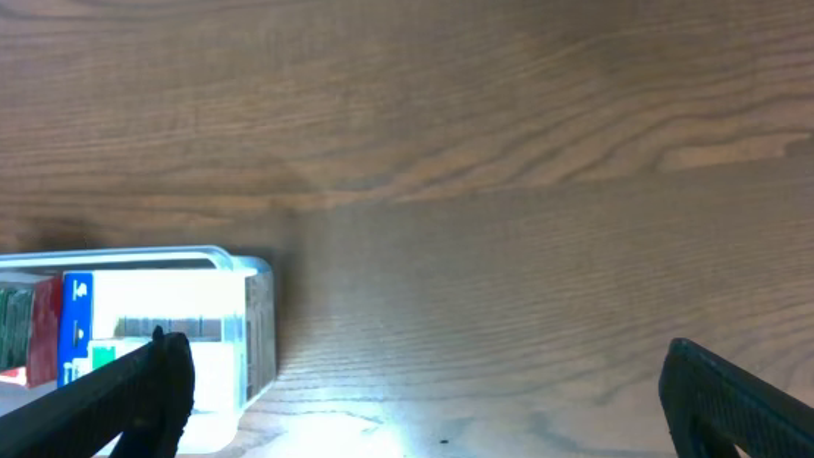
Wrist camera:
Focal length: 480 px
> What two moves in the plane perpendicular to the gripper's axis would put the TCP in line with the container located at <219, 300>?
Left 16.5 centimetres / down 15.7 centimetres
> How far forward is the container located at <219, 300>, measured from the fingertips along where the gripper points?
23.7 centimetres
